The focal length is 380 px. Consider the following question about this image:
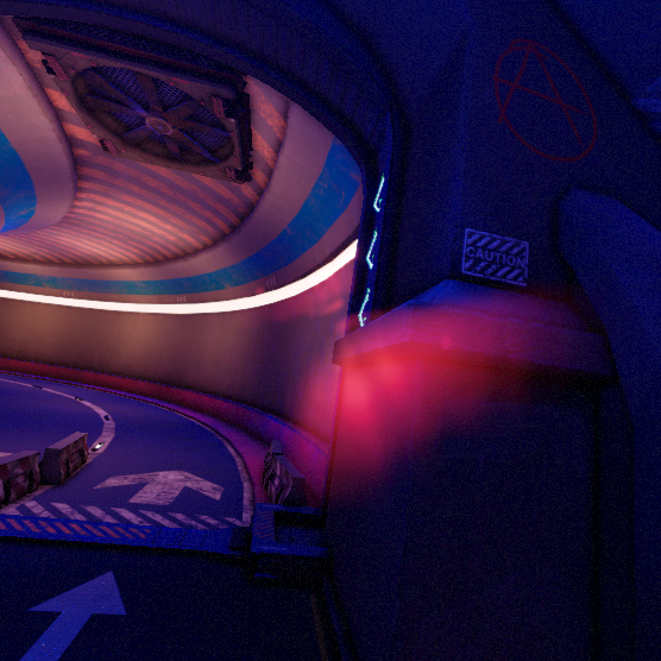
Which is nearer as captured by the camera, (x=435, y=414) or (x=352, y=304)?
(x=435, y=414)

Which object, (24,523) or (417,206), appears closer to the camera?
(417,206)

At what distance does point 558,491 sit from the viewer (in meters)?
4.03

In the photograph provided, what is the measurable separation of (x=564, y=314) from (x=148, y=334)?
37901 millimetres

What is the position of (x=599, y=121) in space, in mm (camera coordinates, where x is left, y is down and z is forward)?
(-3906, -3032, 5282)

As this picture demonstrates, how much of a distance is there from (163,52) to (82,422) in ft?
51.6

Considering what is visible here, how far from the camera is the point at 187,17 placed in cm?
915

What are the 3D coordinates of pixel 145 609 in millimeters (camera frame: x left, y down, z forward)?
(2416, 3639, 5226)

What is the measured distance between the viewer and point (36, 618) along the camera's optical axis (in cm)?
479

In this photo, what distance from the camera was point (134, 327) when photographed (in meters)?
37.7

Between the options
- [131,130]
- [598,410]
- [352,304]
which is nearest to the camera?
[598,410]

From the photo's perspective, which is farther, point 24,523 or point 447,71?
point 24,523

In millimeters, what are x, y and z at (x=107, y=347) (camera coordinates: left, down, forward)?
(22274, 1624, 38801)

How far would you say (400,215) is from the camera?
724cm

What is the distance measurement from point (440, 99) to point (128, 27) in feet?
28.5

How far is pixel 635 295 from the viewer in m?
3.69

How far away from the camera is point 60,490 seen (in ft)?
29.9

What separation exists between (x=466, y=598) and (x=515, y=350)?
2.45 metres

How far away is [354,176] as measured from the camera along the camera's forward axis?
1153 centimetres

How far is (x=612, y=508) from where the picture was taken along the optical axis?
3873mm

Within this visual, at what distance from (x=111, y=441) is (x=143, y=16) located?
45.3 ft

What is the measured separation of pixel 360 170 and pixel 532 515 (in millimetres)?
8863

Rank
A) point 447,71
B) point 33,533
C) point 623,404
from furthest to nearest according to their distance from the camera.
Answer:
1. point 33,533
2. point 447,71
3. point 623,404
